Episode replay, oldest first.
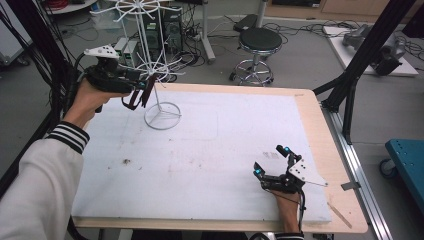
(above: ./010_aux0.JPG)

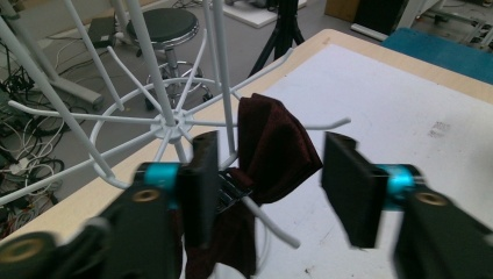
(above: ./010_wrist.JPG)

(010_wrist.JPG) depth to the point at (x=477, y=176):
37.9 cm
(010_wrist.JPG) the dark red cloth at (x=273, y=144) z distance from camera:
13.1 cm
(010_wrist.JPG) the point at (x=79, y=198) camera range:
36.9 cm
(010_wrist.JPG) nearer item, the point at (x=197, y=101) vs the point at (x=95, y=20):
The point at (x=197, y=101)
